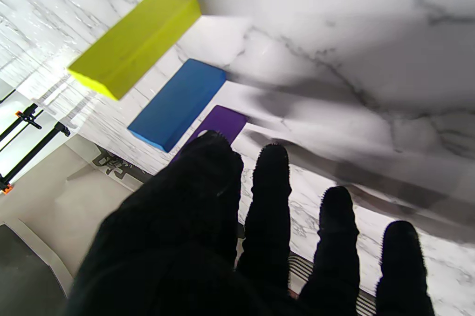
Input: Would you say the small purple block at pixel (223,121) or the blue domino at pixel (161,123) is farther from the camera?
Output: The small purple block is more distant.
Input: Looking at this picture, how long is the blue domino at pixel (161,123)? A rough figure will do.
Output: I'd say 43 mm.
